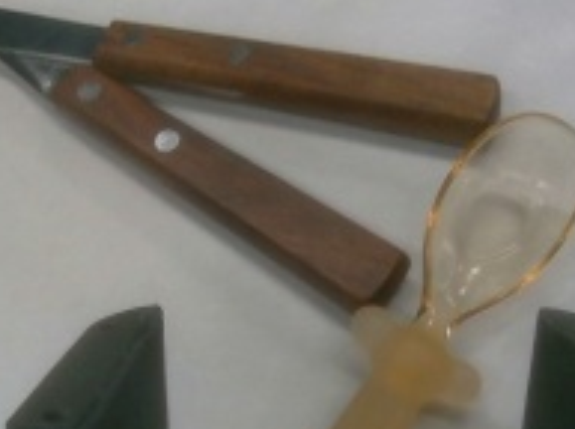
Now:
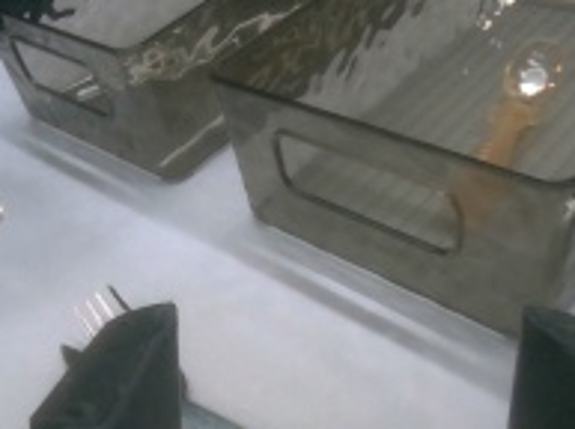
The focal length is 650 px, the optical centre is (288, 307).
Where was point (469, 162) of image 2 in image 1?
out of view
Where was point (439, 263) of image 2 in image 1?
out of view
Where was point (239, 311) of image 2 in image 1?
out of view
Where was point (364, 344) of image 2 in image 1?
out of view
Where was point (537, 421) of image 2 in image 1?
on the gripper
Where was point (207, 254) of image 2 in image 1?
out of view
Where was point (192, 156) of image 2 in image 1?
out of view
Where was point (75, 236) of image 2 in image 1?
out of view
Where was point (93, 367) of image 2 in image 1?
on the gripper
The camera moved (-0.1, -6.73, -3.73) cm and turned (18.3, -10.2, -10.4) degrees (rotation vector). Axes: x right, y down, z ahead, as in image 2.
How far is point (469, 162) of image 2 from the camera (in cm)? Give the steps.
Same point in image 1: out of view, so can't triangulate
Depth by eye ≈ 19.7 cm
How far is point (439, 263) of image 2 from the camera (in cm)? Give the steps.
Same point in image 1: out of view, so can't triangulate
Depth by eye ≈ 23.9 cm
